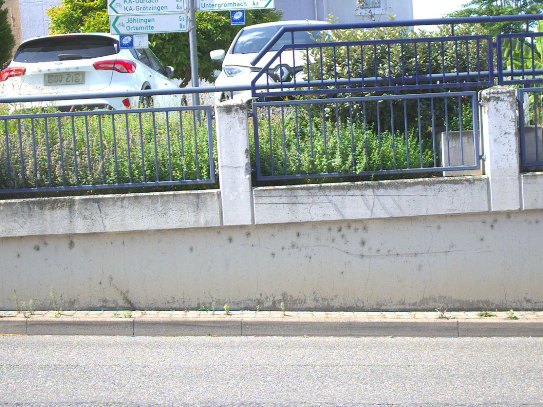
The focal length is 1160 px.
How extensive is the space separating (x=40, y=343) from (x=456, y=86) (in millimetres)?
4902

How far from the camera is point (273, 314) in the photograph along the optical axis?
11282 millimetres

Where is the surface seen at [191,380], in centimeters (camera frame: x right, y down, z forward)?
(-58, 128, 847)

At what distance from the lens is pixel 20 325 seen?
10.8 m

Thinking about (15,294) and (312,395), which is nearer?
(312,395)

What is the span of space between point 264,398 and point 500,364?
2.42 meters

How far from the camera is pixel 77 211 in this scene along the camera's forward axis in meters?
11.1

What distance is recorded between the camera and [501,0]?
5284 cm

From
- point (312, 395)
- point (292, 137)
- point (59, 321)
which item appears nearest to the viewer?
point (312, 395)

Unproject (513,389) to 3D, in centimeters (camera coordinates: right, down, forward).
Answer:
(173, 132, 835)

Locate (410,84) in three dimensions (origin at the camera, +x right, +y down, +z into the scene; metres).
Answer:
(1.36, -1.16, 11.41)

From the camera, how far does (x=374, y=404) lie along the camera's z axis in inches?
308

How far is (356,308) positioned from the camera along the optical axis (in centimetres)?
1120

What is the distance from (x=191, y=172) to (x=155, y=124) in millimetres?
1131

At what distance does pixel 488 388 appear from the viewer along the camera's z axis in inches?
330

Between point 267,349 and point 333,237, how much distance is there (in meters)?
1.53

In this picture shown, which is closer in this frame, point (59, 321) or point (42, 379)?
point (42, 379)

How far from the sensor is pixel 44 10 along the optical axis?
3152cm

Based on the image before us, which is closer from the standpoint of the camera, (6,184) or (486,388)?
(486,388)

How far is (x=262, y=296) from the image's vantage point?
36.8ft

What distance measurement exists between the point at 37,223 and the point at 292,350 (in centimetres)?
279

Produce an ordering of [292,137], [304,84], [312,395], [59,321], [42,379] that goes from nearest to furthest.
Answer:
1. [312,395]
2. [42,379]
3. [59,321]
4. [292,137]
5. [304,84]

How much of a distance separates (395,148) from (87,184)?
9.98 feet
